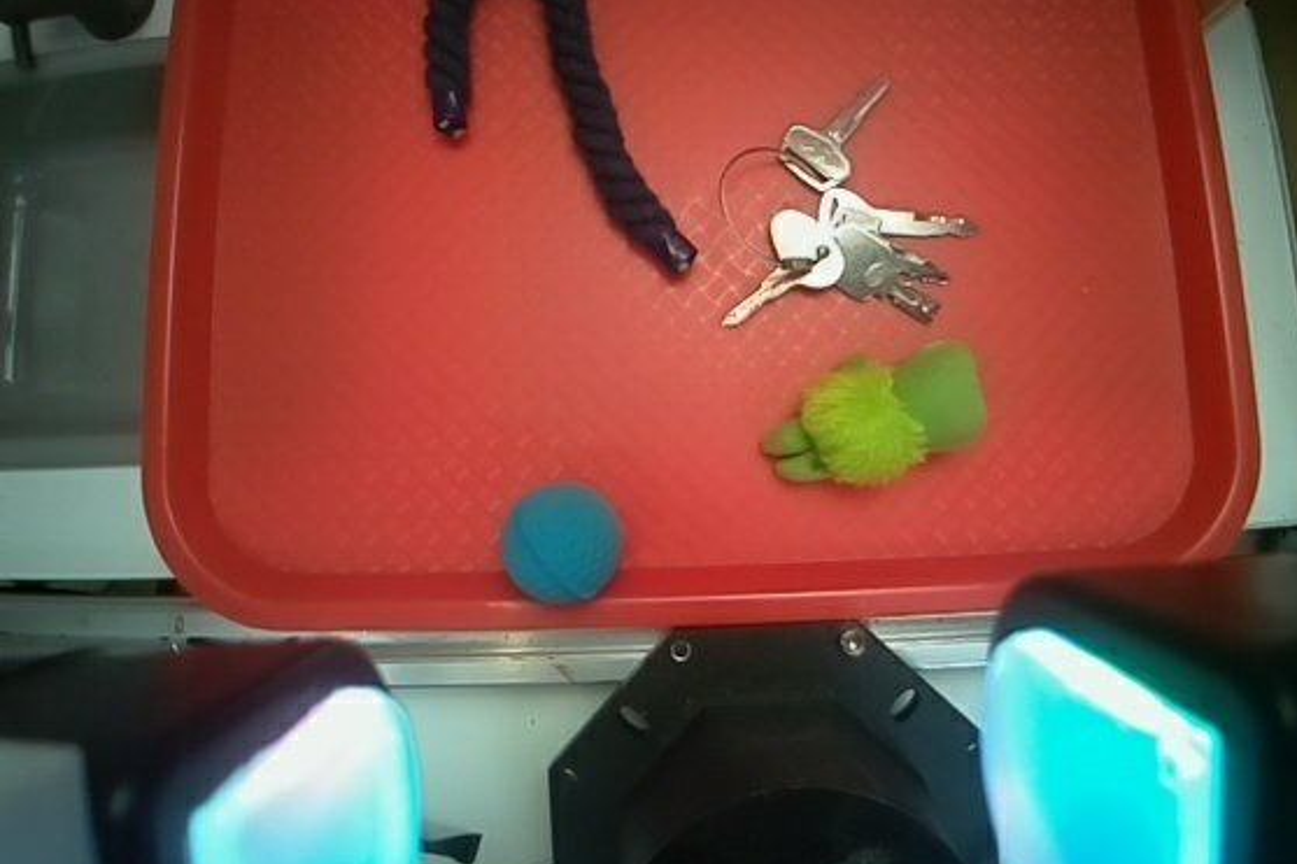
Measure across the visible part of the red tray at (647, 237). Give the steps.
True span ≈ 41.2 cm
Edge pixels: (155, 245), (1233, 229)
Apparent span = sqrt((1233 - 155)^2 + (245 - 229)^2) = 1078 px
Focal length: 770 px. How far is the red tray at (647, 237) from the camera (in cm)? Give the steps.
Distance = focal length * true span / apparent span = 770 * 41.2 / 1078 = 29.4 cm
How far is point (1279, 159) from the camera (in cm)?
31.7
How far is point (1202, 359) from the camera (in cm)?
29.2
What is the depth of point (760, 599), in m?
0.267
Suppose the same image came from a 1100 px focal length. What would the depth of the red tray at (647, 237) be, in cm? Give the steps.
Distance = focal length * true span / apparent span = 1100 * 41.2 / 1078 = 42.0 cm
